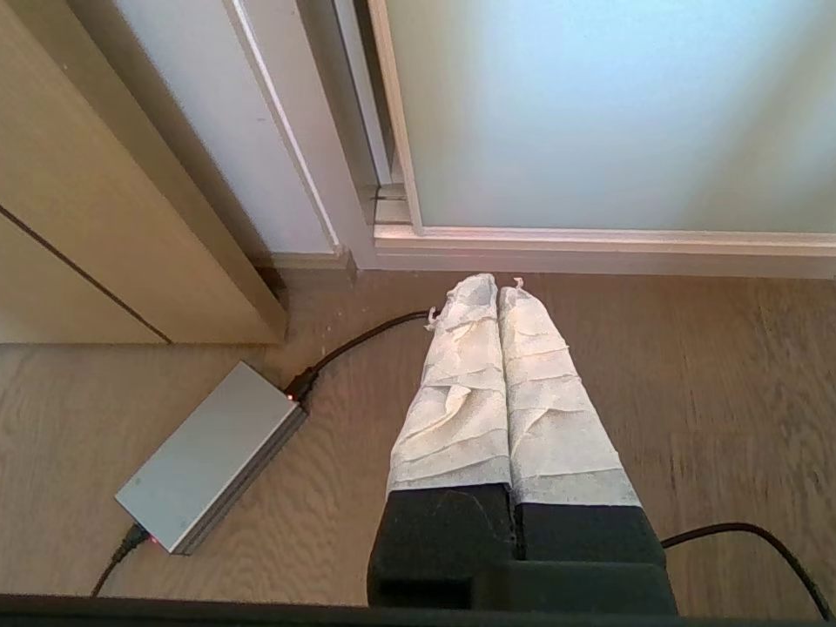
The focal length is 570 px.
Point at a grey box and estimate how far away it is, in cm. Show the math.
Position in the image: (183, 488)
Opposite edges: (147, 529), (279, 390)
Apparent span = sqrt((279 - 147)^2 + (529 - 390)^2) = 192 px
Actual span: about 21.2 cm
Distance from the camera = focal length * actual span / apparent span = 570 * 21.2 / 192 = 62.9 cm
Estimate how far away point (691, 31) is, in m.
0.47
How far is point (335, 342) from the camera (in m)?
0.78
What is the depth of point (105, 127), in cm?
38.8
